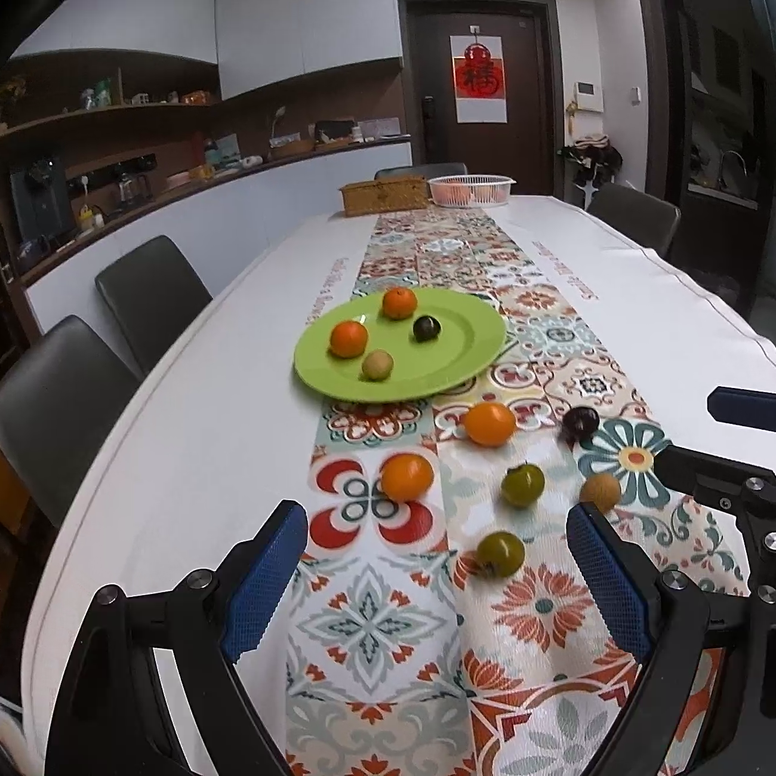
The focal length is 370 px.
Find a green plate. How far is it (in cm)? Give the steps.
Pixel: (469, 343)
Opposite edges: (294, 359), (505, 331)
Size in pixels = √((505 - 294)² + (359 - 331)²) = 213 px
Real size ≈ 21.4 cm
Distance = focal length · real size / size in pixels = 370 · 21.4 / 213 = 37.2 cm
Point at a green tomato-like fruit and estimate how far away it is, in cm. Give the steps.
Pixel: (522, 486)
Opposite edges: (510, 503), (535, 465)
Size in pixels = √((535 - 510)² + (503 - 465)²) = 45 px
Real size ≈ 2.9 cm
Distance = focal length · real size / size in pixels = 370 · 2.9 / 45 = 23.8 cm
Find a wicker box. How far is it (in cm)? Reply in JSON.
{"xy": [389, 195], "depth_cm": 94.4}
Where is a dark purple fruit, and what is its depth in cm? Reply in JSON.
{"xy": [426, 329], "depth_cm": 37.0}
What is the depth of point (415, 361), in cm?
35.7
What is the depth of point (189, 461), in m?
0.282
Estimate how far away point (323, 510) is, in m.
0.239
